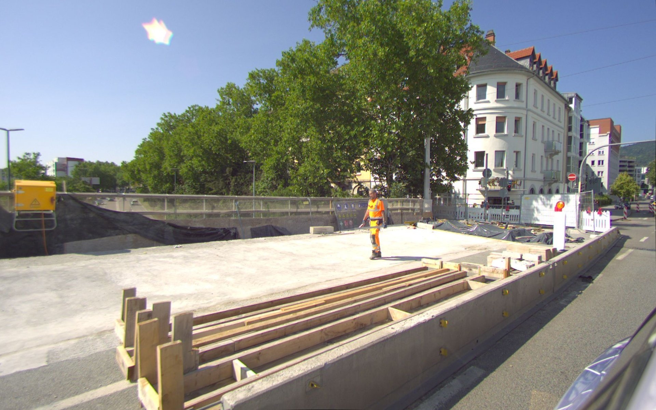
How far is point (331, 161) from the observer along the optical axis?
83.3ft

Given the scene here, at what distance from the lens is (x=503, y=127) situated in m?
38.5

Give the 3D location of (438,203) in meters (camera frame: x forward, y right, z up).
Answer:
(24.62, 8.37, -0.14)

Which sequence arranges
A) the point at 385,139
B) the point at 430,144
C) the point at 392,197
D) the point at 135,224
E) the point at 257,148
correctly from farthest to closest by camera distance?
the point at 257,148, the point at 430,144, the point at 392,197, the point at 385,139, the point at 135,224

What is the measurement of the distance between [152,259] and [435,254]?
7.46 metres

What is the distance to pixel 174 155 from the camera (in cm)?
5501

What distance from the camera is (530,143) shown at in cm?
3564

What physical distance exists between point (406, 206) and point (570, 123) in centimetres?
4211

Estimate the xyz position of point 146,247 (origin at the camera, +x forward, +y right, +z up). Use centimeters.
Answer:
(912, -475, -121)

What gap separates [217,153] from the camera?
133 feet

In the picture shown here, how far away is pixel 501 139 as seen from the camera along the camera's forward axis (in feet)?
114

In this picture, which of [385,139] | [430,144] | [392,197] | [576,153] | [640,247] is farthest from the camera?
[576,153]

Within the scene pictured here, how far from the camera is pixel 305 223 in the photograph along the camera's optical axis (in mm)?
14465

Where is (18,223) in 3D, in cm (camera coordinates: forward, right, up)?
(809, -727, -51)

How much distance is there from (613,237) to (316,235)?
9969 millimetres

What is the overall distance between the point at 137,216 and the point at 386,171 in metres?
15.7

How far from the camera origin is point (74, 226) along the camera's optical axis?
8852mm

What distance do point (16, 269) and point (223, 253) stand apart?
4.00m

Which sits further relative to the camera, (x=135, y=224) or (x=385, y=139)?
(x=385, y=139)

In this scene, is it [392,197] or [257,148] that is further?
[257,148]

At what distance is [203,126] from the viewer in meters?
42.9

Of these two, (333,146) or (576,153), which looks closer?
(333,146)

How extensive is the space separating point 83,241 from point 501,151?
36.6 metres
